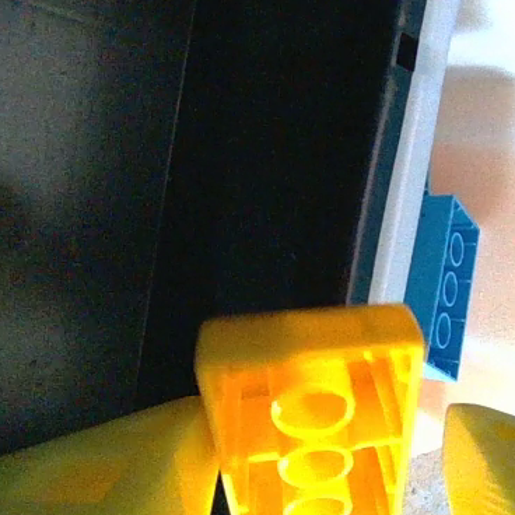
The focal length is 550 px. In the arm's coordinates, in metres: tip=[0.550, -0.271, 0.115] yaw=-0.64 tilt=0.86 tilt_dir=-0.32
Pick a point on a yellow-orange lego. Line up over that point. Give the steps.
Yellow-orange lego: pixel (308, 389)
Where the gripper would land: (329, 427)
Error right in the image ≈ -0.008 m
Error up in the image ≈ 0.013 m
Image right, in the arm's axes = (cos(yaw), sin(yaw)) = (cos(-0.64), sin(-0.64)) = (0.802, -0.597)
Image up, in the arm's axes = (-sin(yaw), cos(yaw)) = (0.597, 0.802)
Move = error right · image right + error up · image up = -0.008 · (0.802, -0.597) + 0.013 · (0.597, 0.802) = (0.001, 0.015) m
Target = tip + move = (0.550, -0.271) + (0.001, 0.015) = (0.551, -0.256) m
Distance to move = √(0.001² + 0.015²) = 0.015 m
Lined up before the move (within 0.02 m)? 0.015 < 0.02, so yes
